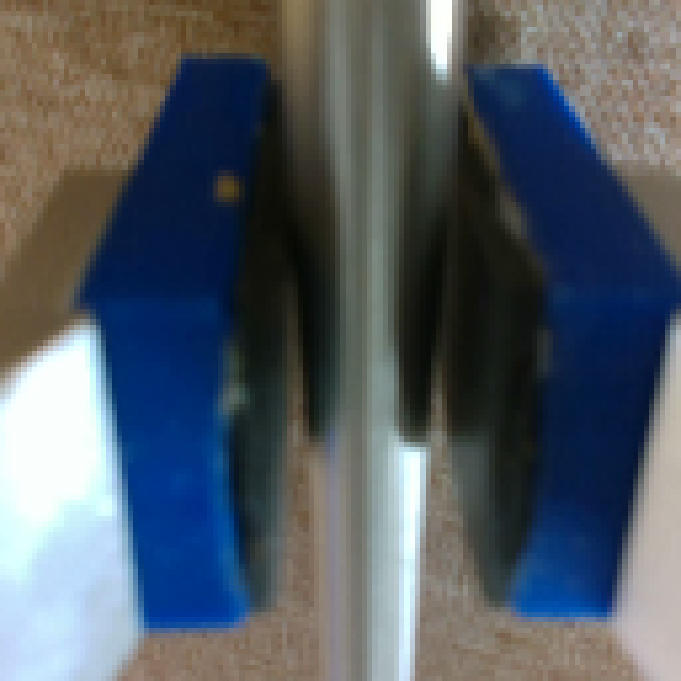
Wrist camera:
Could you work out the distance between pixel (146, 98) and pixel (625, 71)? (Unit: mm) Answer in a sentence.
Taking depth into account, pixel (146, 98) and pixel (625, 71) are 181 millimetres apart.

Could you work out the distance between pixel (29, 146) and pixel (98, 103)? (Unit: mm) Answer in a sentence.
Taking depth into account, pixel (29, 146) and pixel (98, 103) are 40 millimetres apart.

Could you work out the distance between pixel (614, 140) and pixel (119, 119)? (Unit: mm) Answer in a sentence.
Taking depth into account, pixel (614, 140) and pixel (119, 119) are 193 millimetres apart.

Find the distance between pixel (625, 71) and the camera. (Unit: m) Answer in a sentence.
The camera is separated from pixel (625, 71) by 0.229 metres.

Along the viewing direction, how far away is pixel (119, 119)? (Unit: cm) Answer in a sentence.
Seen from the camera, pixel (119, 119) lies at a depth of 27.1 centimetres.

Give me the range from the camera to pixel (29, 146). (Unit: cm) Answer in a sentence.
From the viewpoint of this photo, pixel (29, 146) is 28.4 centimetres away.

